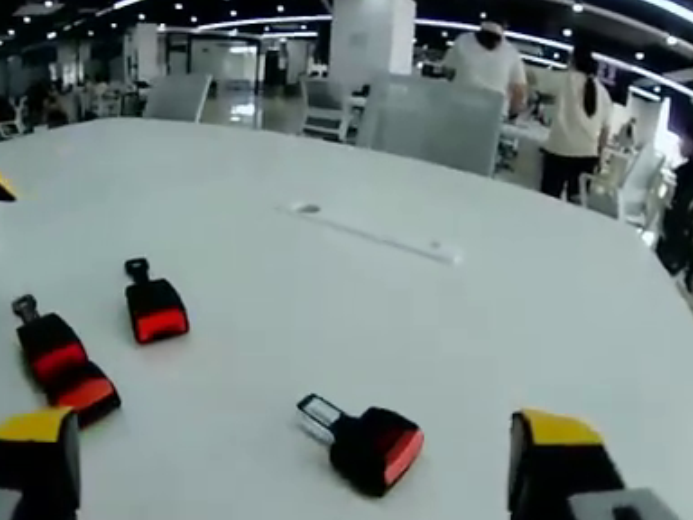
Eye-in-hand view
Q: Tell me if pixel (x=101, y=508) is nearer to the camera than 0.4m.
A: Yes.
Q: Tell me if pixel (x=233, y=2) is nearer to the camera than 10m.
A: Yes.
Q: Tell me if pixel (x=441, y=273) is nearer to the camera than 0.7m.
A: Yes.
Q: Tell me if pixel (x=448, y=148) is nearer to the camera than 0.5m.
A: No.
